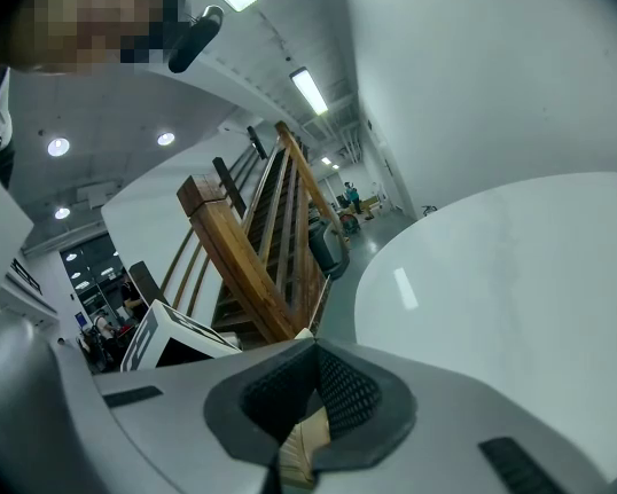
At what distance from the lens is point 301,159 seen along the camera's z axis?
8.159 feet

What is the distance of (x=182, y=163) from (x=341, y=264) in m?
2.897

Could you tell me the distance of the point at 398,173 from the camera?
2313 mm

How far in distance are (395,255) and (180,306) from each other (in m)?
2.253

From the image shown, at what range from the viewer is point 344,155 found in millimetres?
4534

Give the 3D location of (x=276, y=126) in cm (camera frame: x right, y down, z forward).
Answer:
(-49.7, -184.4, 239.0)

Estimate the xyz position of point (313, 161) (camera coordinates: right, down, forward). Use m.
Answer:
(0.117, -2.253, 4.337)

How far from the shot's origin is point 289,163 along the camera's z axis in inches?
89.35

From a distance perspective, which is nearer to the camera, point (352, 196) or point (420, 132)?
point (420, 132)

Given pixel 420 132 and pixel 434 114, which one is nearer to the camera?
pixel 434 114

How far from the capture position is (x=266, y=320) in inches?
35.90

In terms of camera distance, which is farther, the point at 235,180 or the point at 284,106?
the point at 235,180

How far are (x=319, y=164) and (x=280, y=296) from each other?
14.457 feet

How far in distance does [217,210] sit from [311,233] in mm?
1370

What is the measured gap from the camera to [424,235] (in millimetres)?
289

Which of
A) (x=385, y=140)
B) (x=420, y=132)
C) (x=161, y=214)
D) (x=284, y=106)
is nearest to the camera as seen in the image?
(x=420, y=132)

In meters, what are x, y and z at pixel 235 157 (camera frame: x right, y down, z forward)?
(-1.652, -2.026, 3.610)

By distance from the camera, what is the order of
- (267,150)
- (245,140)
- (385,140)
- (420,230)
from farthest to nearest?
(267,150) > (245,140) > (385,140) > (420,230)

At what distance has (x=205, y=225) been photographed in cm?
77.0

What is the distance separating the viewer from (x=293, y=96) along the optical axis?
2.164m

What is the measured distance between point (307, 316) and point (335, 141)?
13.923 feet

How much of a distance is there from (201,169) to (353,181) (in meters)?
3.950

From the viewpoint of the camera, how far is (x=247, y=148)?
4159 mm
